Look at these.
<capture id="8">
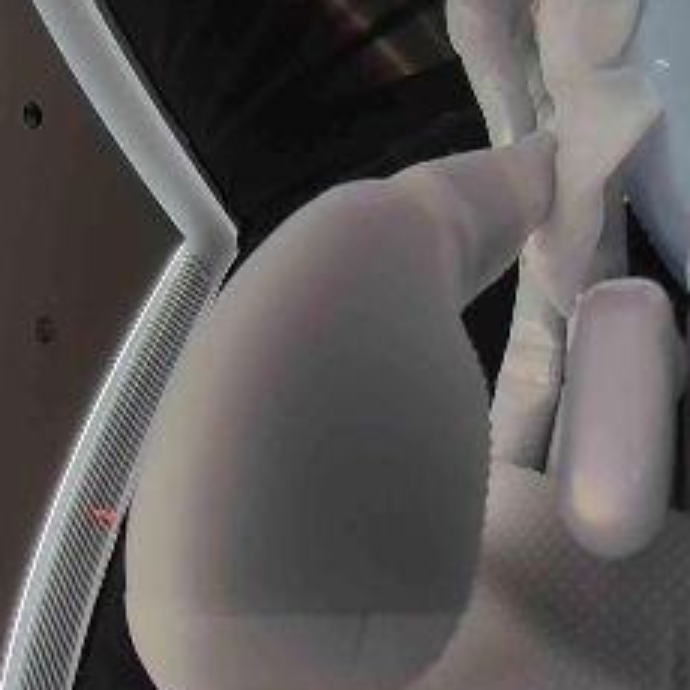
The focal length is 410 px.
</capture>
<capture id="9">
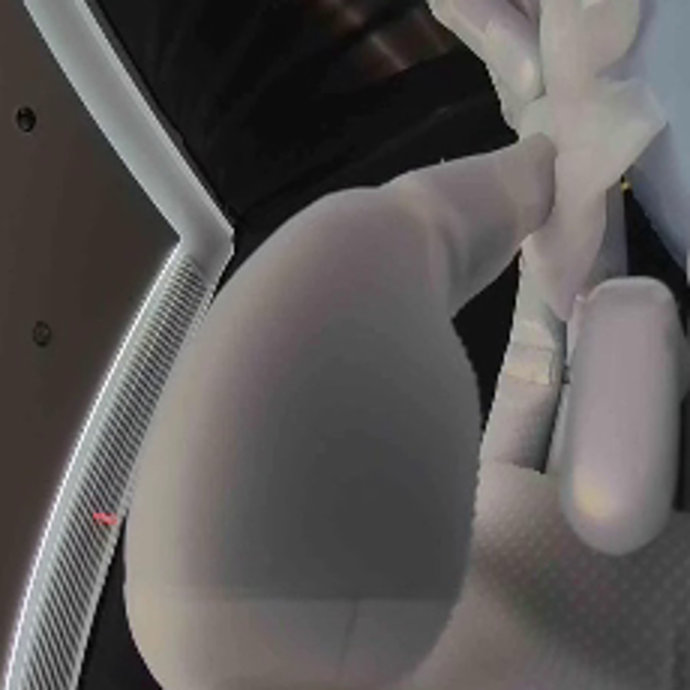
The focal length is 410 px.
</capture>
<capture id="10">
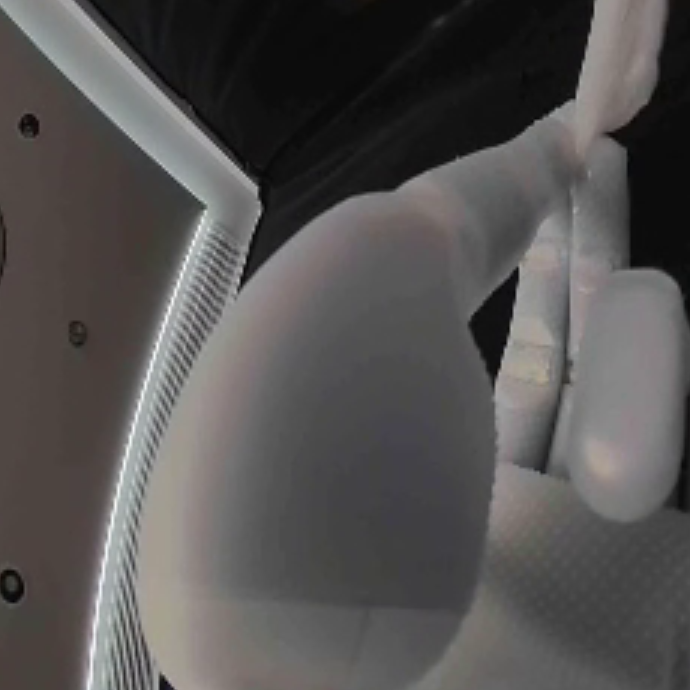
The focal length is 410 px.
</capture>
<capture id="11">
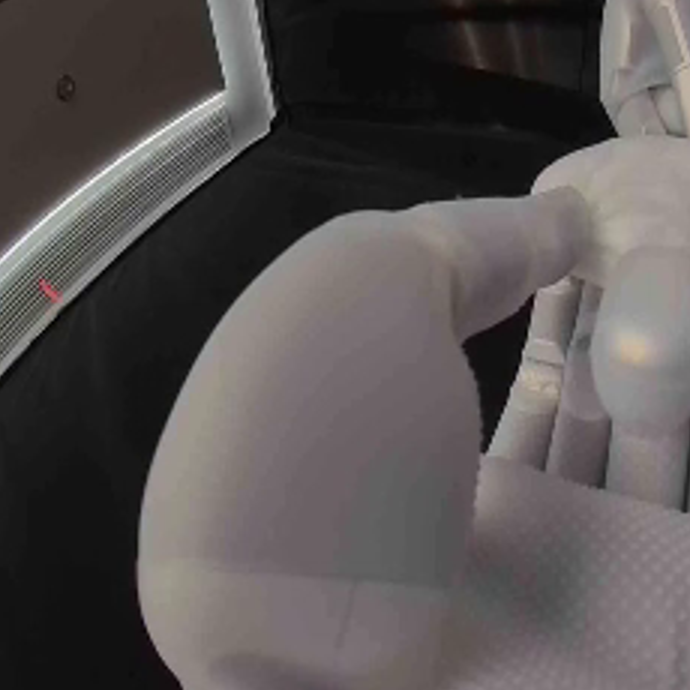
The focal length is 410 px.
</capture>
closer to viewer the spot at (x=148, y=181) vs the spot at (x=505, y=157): The spot at (x=505, y=157)
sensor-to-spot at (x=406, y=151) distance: 1.2 meters
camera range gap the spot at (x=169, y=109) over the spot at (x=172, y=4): 0.2 meters
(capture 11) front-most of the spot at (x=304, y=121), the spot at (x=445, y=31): The spot at (x=445, y=31)
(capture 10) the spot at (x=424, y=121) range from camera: 1.0 meters
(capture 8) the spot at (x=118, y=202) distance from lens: 1.3 meters
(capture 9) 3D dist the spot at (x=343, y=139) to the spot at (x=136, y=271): 0.8 meters
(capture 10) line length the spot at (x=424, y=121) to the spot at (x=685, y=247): 0.7 meters
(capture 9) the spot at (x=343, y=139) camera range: 1.3 meters
